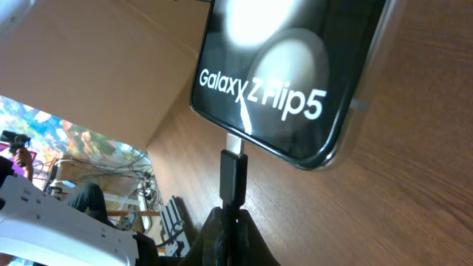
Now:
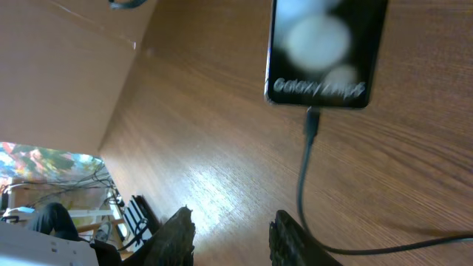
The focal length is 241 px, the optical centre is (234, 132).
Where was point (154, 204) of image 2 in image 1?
[192, 208]
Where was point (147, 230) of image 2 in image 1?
[182, 233]
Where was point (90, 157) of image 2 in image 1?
[130, 148]
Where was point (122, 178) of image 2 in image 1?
[164, 176]
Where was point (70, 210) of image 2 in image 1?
[104, 193]
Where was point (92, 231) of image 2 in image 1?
[119, 217]
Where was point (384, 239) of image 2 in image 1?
out of view
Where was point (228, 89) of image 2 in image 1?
hidden
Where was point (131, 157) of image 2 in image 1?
[177, 158]
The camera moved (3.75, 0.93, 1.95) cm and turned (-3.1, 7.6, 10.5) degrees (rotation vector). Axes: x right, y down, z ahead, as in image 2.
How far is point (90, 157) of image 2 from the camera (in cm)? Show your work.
Same point in image 1: (130, 148)
Lens distortion: small
Without the rotation = (130, 148) rotated by (3.1, -7.6, -10.5) degrees = (94, 159)
Shift in x = 94 − 90 = 4 px, too small to triangulate
Estimated depth ≈ 222.5 cm
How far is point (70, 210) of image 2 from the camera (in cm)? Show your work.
Same point in image 1: (104, 193)
Lens distortion: small
Without the rotation = (104, 193) rotated by (3.1, -7.6, -10.5) degrees = (76, 211)
Shift in x = 76 − 70 = 6 px, too small to triangulate
Estimated depth ≈ 215.9 cm
